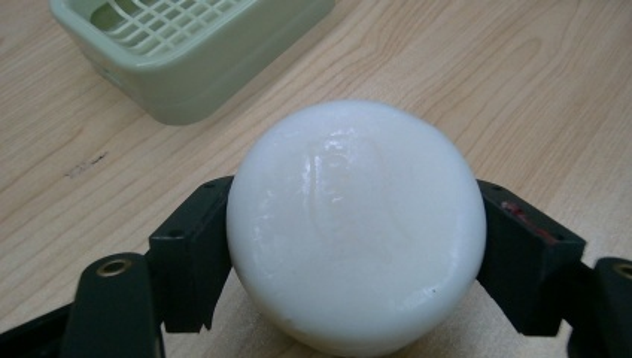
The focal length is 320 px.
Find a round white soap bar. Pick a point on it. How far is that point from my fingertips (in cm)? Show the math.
Where the fingertips would meet: pixel (345, 197), depth ≈ 11.2 cm
Round white soap bar: pixel (356, 218), depth ≈ 7.1 cm
Ahead = object depth − fingertip depth = 7.1 − 11.2 = -4.1 cm
Right of the fingertips ≈ -0.1 cm
Down from the fingertips ≈ 0.2 cm
Distance = √(ahead² + right² + down²) = √((-4.1)² + (-0.1)² + 0.2²) = 4.1 cm
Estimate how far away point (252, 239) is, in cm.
7.2
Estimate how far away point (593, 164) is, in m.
0.128
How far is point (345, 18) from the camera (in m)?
0.173
